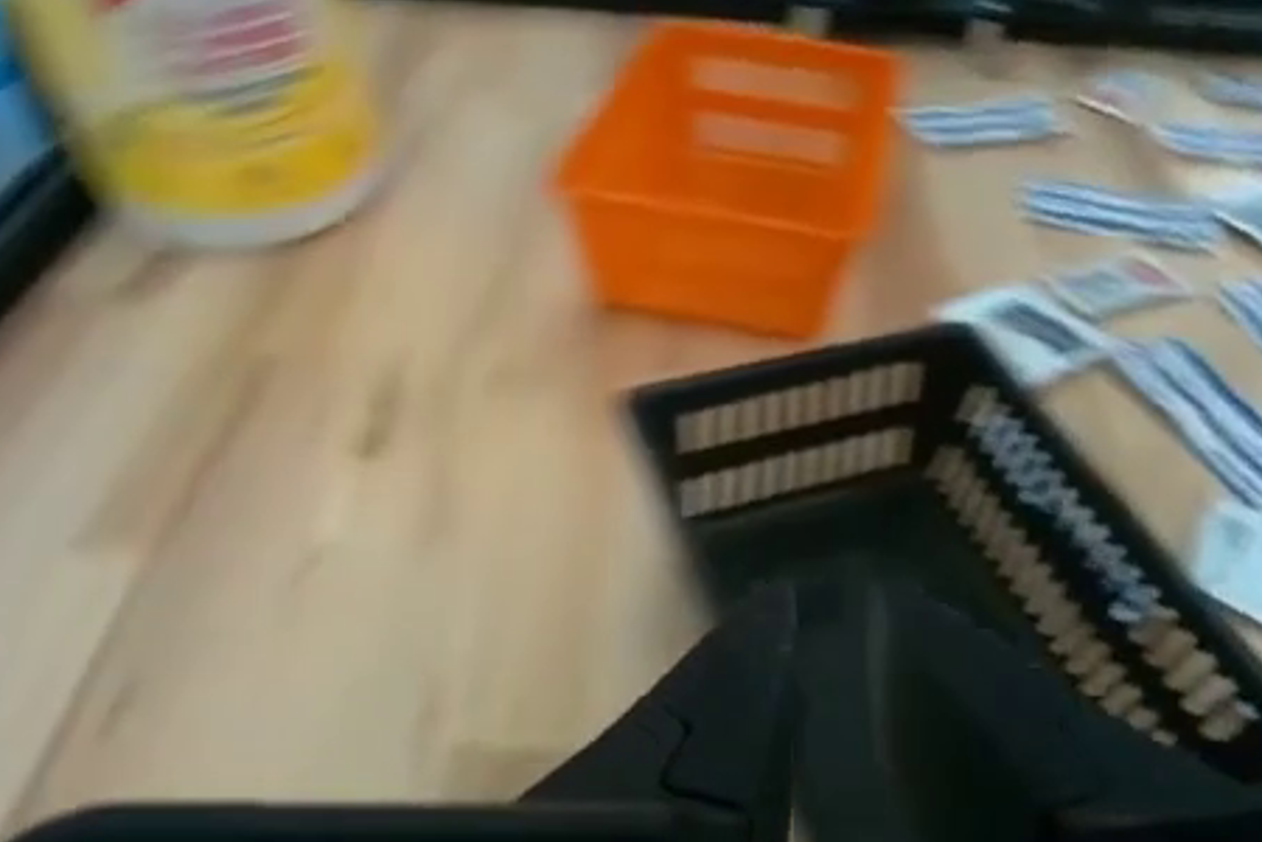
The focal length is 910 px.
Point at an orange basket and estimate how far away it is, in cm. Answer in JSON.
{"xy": [722, 175], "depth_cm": 42.8}
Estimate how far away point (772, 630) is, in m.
0.090
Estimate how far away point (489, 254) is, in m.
0.376
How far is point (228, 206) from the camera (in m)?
0.347
